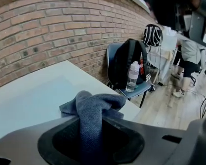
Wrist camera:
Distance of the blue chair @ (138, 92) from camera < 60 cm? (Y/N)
N
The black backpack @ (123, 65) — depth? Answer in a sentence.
The distance from the camera to the black backpack @ (123, 65) is 69.8 cm.
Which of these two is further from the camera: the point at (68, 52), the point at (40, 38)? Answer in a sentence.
Seen from the camera, of the point at (68, 52) and the point at (40, 38) the further one is the point at (68, 52).
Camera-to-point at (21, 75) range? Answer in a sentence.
The camera sees the point at (21, 75) at a depth of 34.5 cm.
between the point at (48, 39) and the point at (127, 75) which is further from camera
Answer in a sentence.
Of the point at (48, 39) and the point at (127, 75), the more distant from the viewpoint is the point at (127, 75).
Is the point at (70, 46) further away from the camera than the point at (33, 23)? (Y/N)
Y
